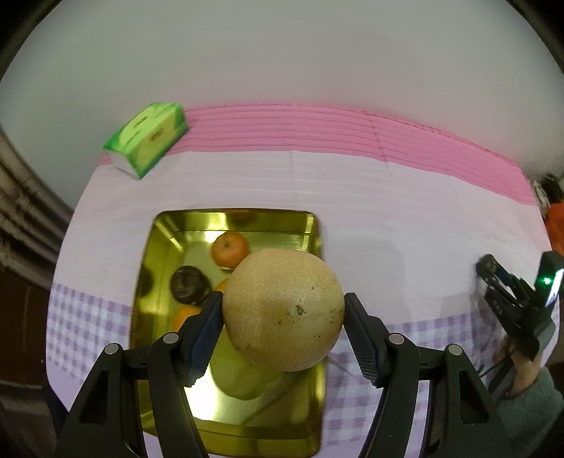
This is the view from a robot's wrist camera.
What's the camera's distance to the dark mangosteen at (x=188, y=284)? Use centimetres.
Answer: 19.1 centimetres.
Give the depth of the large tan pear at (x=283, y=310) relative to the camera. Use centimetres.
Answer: I'd estimate 8.9 centimetres.
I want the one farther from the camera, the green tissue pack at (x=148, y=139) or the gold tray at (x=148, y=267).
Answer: The green tissue pack is the more distant one.
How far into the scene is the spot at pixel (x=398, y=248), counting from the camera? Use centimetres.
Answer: 24.0 centimetres from the camera.
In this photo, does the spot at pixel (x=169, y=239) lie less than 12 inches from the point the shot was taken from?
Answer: Yes.
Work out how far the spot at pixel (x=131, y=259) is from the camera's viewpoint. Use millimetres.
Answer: 225 millimetres from the camera.
